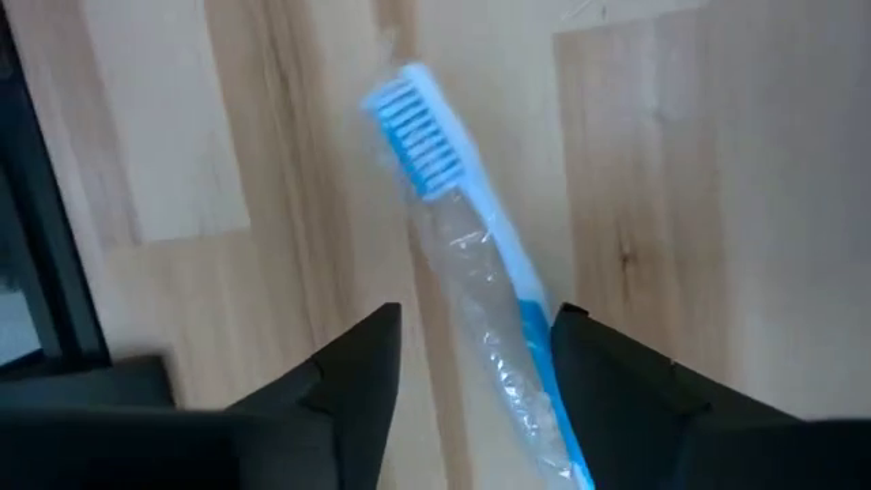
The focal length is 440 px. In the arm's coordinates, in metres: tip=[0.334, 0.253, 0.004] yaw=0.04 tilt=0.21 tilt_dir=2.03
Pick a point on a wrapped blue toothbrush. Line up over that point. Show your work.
Wrapped blue toothbrush: pixel (470, 274)
Where the gripper would land: (478, 307)
Error right in the image ≈ -0.002 m
Error up in the image ≈ 0.010 m
Image right, in the arm's axes = (cos(yaw), sin(yaw)) = (cos(0.04), sin(0.04)) = (0.999, 0.040)
Image up, in the arm's axes = (-sin(yaw), cos(yaw)) = (-0.040, 0.999)
Move = error right × image right + error up × image up = -0.002 × (0.999, 0.040) + 0.010 × (-0.040, 0.999) = (-0.002, 0.010) m
New position = tip + move = (0.334, 0.253) + (-0.002, 0.010) = (0.332, 0.263) m
Length of the move = √((-0.002)² + 0.010²) = 0.010 m
Lined up before the move (within 0.02 m)? 0.010 < 0.02, so yes
